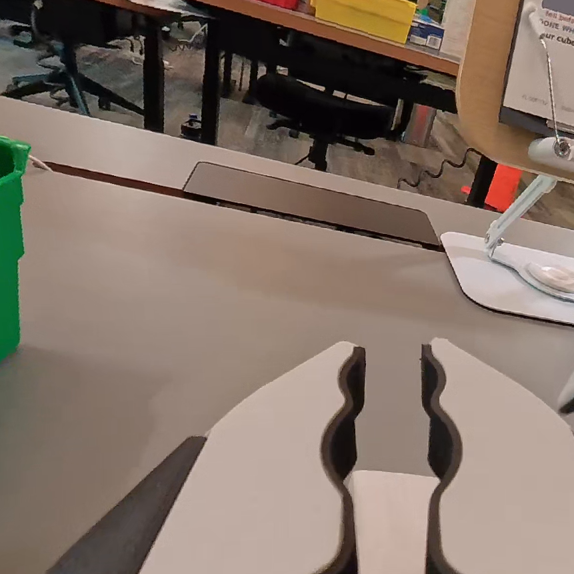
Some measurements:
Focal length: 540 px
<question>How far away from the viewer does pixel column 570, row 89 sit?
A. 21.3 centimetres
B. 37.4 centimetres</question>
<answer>B. 37.4 centimetres</answer>
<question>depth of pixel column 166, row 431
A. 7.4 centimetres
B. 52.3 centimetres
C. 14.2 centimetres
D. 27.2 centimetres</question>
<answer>D. 27.2 centimetres</answer>
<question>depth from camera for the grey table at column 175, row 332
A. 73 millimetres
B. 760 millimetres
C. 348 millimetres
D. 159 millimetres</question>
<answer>C. 348 millimetres</answer>
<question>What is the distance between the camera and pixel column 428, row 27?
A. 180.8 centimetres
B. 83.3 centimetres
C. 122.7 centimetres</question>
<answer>A. 180.8 centimetres</answer>
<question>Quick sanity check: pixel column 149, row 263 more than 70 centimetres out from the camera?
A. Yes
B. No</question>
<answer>B. No</answer>
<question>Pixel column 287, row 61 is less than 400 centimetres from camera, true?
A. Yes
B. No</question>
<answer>A. Yes</answer>
